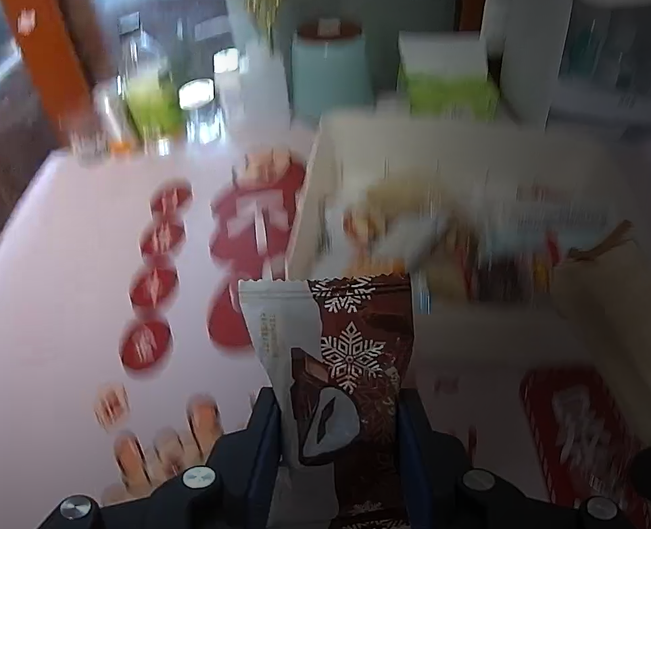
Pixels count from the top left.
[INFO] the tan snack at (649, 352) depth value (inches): 4
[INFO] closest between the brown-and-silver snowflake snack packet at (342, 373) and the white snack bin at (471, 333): brown-and-silver snowflake snack packet
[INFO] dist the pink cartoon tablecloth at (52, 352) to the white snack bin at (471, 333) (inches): 15
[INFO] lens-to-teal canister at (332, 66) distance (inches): 19
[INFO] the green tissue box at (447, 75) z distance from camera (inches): 20
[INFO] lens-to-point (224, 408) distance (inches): 12
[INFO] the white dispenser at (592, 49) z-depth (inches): 15
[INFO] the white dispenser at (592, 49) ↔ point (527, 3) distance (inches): 4
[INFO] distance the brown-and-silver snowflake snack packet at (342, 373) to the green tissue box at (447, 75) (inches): 20
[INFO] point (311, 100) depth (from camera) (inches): 20
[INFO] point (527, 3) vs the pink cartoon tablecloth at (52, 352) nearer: pink cartoon tablecloth at (52, 352)
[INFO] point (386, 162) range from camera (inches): 17
